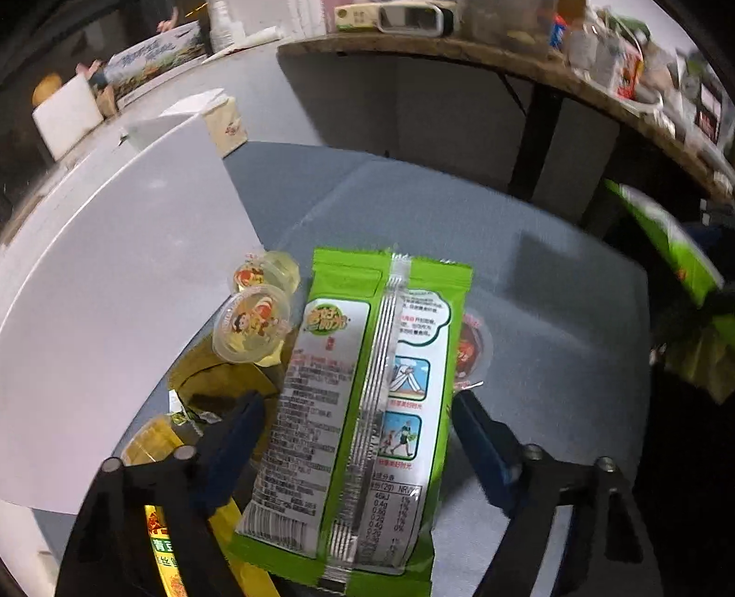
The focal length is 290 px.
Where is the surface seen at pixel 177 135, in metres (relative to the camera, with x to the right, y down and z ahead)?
(-0.086, -0.077, 0.095)

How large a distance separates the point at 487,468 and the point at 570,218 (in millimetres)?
1311

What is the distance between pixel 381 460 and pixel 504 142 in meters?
1.225

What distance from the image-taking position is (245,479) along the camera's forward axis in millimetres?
122

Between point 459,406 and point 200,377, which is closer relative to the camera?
point 459,406

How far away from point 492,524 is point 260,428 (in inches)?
5.00

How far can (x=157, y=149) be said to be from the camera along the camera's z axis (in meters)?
0.090

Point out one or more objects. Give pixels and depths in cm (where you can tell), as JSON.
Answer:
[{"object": "green snack pack", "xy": [365, 413], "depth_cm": 10.1}, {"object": "yellow packet", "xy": [162, 556]}, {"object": "jelly cups", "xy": [254, 320], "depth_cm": 14.5}, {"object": "red-lidded cup", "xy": [472, 347]}]

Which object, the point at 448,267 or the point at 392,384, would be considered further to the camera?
the point at 448,267

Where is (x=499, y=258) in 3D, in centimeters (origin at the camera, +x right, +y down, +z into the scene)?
(9.9, -3.1, 19.8)

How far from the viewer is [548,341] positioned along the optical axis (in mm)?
160

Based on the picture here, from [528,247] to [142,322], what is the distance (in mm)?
271

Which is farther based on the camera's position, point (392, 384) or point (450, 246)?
point (450, 246)

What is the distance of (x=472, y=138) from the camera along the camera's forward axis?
100.7 cm

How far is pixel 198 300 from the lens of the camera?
0.155 metres

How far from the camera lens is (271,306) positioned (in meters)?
0.147

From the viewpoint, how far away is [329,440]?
96 millimetres

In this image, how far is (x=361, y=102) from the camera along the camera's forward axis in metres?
0.798
